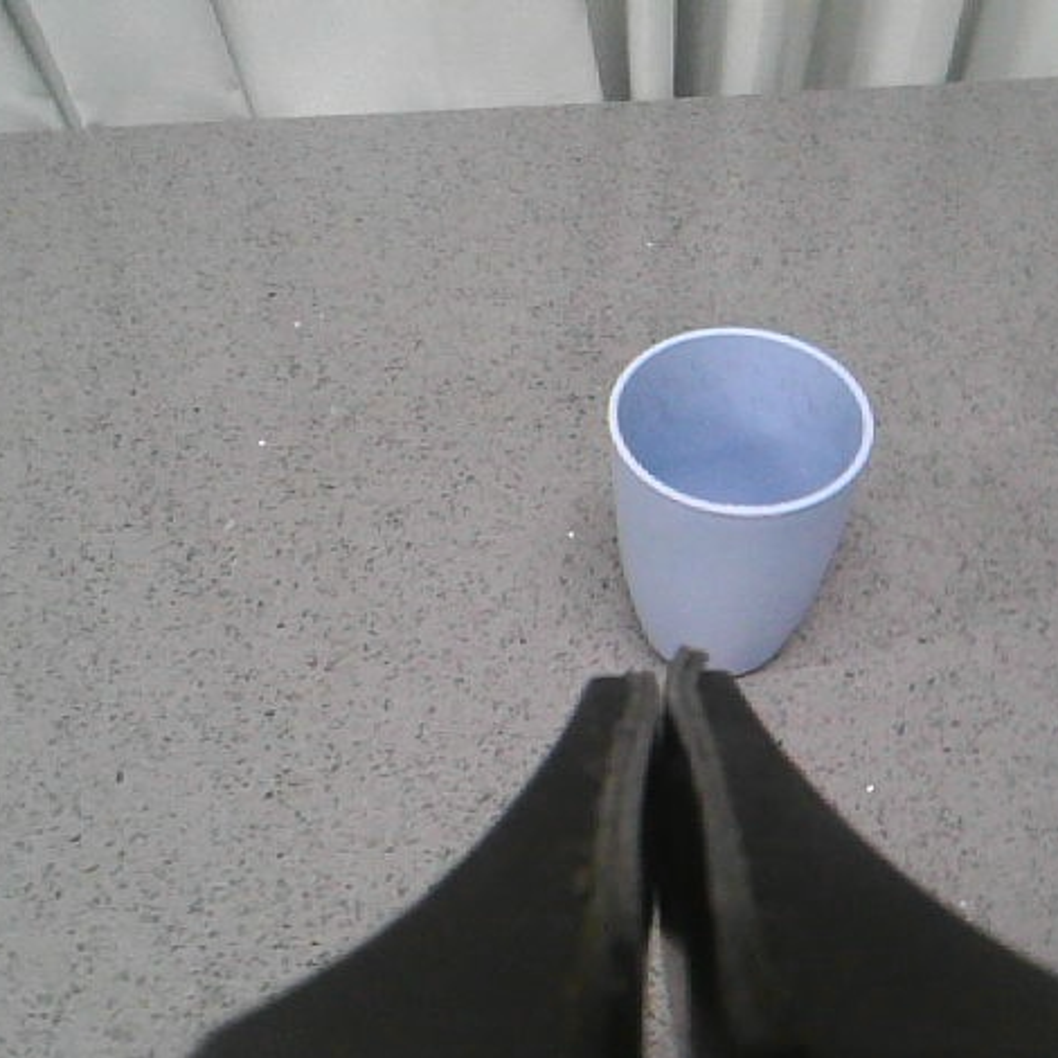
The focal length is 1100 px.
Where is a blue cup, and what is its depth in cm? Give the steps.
Position in the image: (741, 433)
Edge pixels: (740, 329), (740, 671)
Apparent span = 671 − 329 = 342 px
Physical span ≈ 11.6 cm
Depth = focal length × physical span ÷ apparent span = 1100 × 11.6 ÷ 342 = 37.3 cm
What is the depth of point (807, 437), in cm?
36.2
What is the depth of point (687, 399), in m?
0.36
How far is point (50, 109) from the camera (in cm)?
59.7
